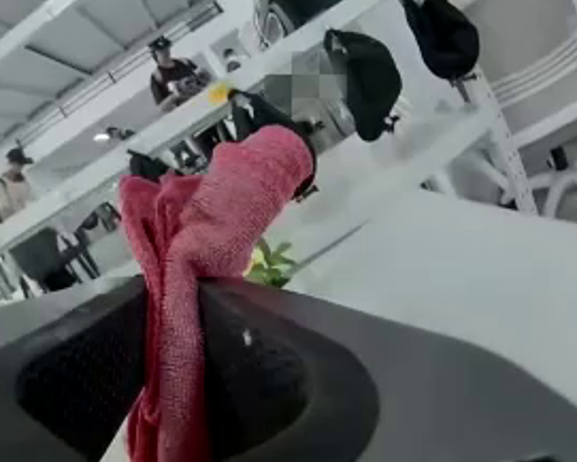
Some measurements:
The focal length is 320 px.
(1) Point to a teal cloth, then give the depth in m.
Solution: I can't tell, because I don't see any teal cloth.
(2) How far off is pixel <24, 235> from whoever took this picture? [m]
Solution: 0.682 m
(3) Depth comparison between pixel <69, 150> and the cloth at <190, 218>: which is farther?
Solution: pixel <69, 150>
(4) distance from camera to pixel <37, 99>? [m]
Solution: 0.934 m
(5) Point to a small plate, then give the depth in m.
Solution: I can't tell, because I don't see any small plate.
